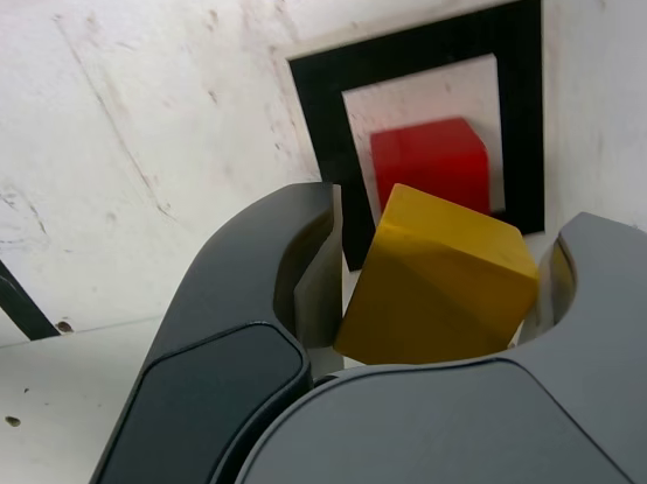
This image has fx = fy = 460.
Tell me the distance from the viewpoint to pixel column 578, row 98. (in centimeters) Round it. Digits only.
18

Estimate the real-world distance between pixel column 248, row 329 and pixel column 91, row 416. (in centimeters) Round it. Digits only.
28

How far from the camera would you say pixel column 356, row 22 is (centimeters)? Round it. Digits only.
17

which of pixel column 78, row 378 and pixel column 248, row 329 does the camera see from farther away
pixel column 78, row 378

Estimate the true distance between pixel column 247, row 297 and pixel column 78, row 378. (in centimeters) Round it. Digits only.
25

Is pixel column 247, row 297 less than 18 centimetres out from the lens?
yes

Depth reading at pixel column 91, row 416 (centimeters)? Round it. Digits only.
30

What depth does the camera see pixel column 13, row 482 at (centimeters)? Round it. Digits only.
34

